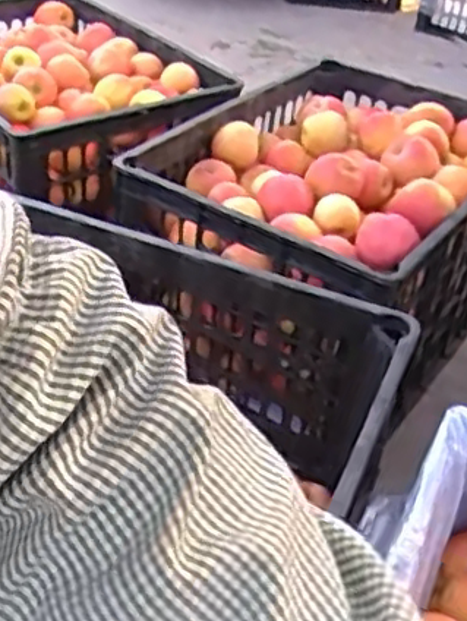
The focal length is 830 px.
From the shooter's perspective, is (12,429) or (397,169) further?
(397,169)

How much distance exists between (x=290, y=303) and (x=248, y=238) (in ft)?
0.350

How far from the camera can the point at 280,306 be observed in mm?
761

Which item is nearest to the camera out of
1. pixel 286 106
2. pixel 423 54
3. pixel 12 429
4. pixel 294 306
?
pixel 12 429

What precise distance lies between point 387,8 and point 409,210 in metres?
1.615

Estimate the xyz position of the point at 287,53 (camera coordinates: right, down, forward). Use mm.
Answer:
(136, -644, 2045)

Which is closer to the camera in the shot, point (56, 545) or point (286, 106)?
point (56, 545)

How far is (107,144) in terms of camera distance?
1033 mm

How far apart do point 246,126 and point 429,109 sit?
0.262 meters

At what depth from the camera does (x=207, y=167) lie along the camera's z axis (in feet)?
3.241

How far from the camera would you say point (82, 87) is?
1.110 meters

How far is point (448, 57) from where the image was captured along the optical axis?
212.1cm

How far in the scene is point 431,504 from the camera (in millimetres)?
546

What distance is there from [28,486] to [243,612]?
79 millimetres

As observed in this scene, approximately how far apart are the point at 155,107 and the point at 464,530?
25.21 inches

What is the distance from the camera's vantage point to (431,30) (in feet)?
7.165

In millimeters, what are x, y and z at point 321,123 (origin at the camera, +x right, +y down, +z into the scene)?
(114, -242, 1066)

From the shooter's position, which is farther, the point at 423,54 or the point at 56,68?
the point at 423,54

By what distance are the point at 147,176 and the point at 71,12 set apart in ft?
1.990

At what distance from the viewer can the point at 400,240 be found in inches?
31.88

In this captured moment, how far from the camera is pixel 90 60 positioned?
1181 millimetres

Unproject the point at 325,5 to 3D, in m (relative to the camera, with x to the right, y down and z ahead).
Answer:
(0.267, -0.881, 2.349)

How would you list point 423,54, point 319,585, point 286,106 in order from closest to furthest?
1. point 319,585
2. point 286,106
3. point 423,54
